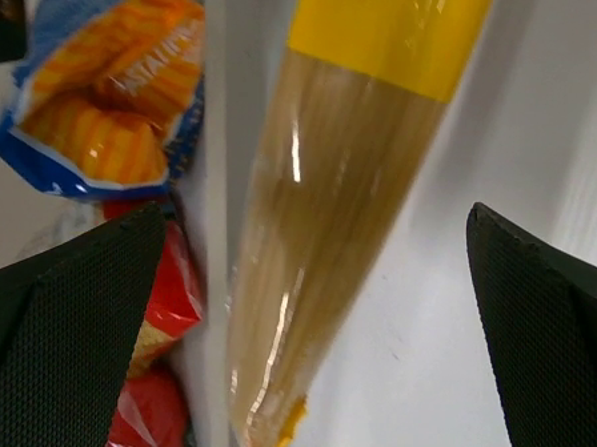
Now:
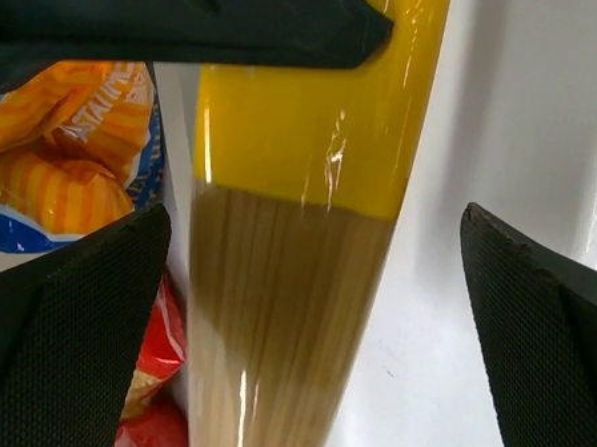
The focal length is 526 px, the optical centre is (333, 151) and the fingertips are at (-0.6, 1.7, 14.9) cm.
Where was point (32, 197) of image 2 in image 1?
[77, 141]
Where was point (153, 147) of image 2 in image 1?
[195, 110]
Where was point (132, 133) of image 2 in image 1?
[180, 92]
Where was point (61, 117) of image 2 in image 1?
[118, 67]
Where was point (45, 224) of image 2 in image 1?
[86, 168]
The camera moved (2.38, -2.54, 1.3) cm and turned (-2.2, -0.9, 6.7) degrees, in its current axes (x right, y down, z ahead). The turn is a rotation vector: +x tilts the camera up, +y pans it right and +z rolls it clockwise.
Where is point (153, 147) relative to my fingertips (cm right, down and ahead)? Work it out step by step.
Same point in image 1: (195, 110)
Lens distortion: small
Corrected for the turn = (195, 110) rotated by (2.2, 0.9, -6.7) degrees = (198, 106)
Parallax in x = 198 - 153 = 45 px
Pixels from centre = 198 - 333 = -135 px
Depth = (focal length * move right - pixels from centre * move ahead) / parallax = (526 * 2.38 - (-135) * 1.3) / 45 = (1251.88 - (-175.5)) / 45 = 1427.38 / 45 = 31.7 cm
Right of the camera = (x - centre x) * depth / focal length = (153 - 333) * 31.7 / 526 = -10.8 cm
Down from the camera = (y - centre y) * depth / focal length = (147 - 151) * 31.7 / 526 = -0.2 cm
From the fingertips = (right, down, depth) - fingertips = (-10.8, -0.2, 31.7) - (-0.6, 1.7, 14.9) = (-10.2, -1.9, 16.8) cm
Is that point where the fingertips would close? no
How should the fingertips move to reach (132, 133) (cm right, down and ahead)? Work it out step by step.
Same point in image 1: (180, 92)
Lens distortion: small
Corrected for the turn = (180, 92) rotated by (2.2, 0.9, -6.7) degrees = (181, 90)
Parallax in x = 181 - 132 = 49 px
Pixels from centre = 181 - 333 = -152 px
Depth = (focal length * move right - pixels from centre * move ahead) / parallax = (526 * 2.38 - (-152) * 1.3) / 49 = (1251.88 - (-197.6)) / 49 = 1449.48 / 49 = 29.6 cm
Right of the camera = (x - centre x) * depth / focal length = (132 - 333) * 29.6 / 526 = -11.3 cm
Down from the camera = (y - centre y) * depth / focal length = (133 - 151) * 29.6 / 526 = -1.0 cm
From the fingertips = (right, down, depth) - fingertips = (-11.3, -1.0, 29.6) - (-0.6, 1.7, 14.9) = (-10.7, -2.7, 14.7) cm
Is that point where the fingertips would close? no
